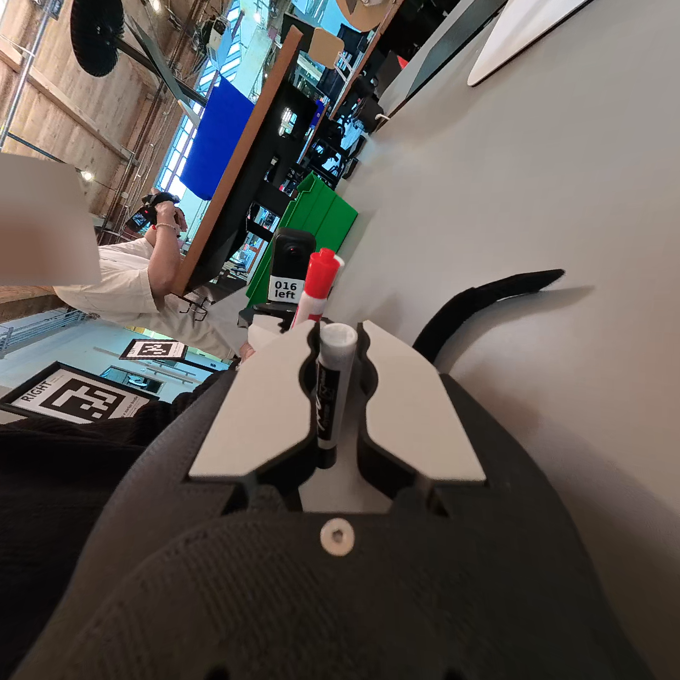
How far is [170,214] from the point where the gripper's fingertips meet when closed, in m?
1.14

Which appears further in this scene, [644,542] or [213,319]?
[213,319]

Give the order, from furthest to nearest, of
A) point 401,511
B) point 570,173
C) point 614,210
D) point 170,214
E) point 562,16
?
point 170,214 > point 562,16 > point 570,173 > point 614,210 > point 401,511

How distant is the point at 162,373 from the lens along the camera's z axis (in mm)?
4877

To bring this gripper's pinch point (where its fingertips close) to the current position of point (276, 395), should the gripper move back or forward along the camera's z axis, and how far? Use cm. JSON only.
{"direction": "back", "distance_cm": 6.0}

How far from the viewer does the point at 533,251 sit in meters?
0.17

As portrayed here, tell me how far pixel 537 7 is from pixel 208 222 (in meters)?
0.72

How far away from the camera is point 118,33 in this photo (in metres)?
1.49

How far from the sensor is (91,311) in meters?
1.02

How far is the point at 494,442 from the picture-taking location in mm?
73

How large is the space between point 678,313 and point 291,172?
1914mm

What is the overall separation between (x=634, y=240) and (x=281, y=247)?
0.26 m

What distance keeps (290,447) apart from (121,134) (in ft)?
21.78

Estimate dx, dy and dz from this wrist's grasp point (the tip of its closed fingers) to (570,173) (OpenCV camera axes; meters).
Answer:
(0.134, -0.090, 0.020)

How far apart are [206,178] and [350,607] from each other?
95.1cm

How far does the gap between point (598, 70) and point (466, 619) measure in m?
0.29

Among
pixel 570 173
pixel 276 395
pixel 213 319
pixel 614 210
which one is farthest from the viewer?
pixel 213 319

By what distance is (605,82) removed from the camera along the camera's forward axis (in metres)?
0.17

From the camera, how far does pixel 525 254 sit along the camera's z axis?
17.0cm

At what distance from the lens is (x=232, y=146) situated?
0.77 m

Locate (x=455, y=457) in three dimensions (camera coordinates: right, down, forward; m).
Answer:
(0.028, 0.029, 0.069)

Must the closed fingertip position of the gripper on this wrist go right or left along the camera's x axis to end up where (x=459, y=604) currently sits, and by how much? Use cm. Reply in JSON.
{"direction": "right", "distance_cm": 1.8}

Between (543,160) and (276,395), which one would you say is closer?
(276,395)

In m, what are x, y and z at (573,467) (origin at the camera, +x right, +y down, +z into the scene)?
(0.090, 0.049, 0.110)

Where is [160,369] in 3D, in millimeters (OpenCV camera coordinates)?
(-3085, 516, 4915)

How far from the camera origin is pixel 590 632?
0.04m

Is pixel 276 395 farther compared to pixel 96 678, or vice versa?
pixel 276 395
